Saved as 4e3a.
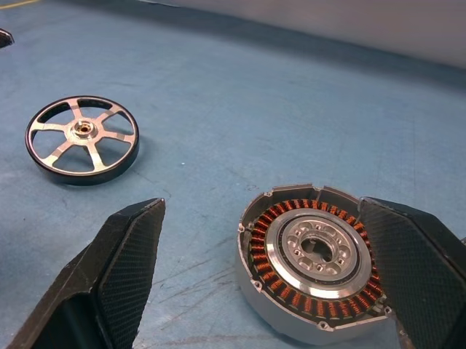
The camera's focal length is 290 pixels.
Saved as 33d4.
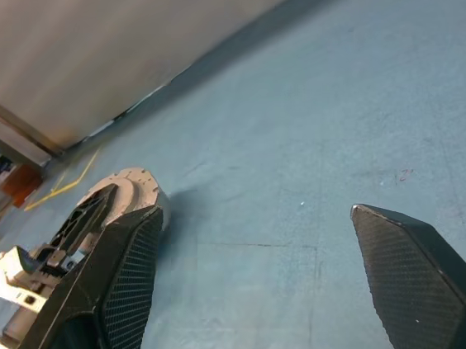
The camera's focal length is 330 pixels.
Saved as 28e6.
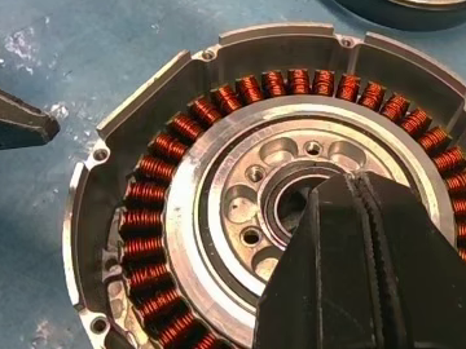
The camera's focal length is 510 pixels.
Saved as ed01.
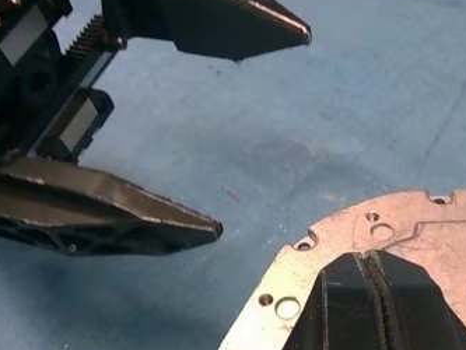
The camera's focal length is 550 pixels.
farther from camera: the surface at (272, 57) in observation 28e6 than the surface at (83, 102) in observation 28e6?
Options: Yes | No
No
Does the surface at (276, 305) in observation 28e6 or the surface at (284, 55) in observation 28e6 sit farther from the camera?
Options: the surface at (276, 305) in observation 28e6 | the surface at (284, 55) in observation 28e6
the surface at (284, 55) in observation 28e6
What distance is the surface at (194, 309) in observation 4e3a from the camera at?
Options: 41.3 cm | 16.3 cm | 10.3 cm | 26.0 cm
16.3 cm
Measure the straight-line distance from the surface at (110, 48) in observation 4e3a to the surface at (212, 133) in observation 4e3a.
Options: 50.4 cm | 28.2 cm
28.2 cm
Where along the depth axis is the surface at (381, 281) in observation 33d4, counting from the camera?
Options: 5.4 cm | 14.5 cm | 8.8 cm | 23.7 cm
8.8 cm
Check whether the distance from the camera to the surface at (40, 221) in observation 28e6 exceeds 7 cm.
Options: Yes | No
Yes
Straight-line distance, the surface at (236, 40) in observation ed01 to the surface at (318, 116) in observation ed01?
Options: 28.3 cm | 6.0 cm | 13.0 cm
6.0 cm
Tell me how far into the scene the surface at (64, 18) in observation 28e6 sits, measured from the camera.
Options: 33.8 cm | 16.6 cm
16.6 cm
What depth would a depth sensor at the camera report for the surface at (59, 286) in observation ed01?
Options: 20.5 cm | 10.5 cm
20.5 cm
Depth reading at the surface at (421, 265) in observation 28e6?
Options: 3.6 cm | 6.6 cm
6.6 cm
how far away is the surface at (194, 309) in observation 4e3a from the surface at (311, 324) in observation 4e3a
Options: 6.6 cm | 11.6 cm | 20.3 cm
6.6 cm
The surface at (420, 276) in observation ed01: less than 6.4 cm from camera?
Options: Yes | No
No
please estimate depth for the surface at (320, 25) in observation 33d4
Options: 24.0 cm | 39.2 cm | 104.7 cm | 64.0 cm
39.2 cm
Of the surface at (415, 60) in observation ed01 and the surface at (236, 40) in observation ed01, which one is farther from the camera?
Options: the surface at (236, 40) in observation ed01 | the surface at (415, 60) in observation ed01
the surface at (415, 60) in observation ed01
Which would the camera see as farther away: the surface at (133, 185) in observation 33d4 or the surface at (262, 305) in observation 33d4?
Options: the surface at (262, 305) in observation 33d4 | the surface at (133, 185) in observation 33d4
the surface at (133, 185) in observation 33d4
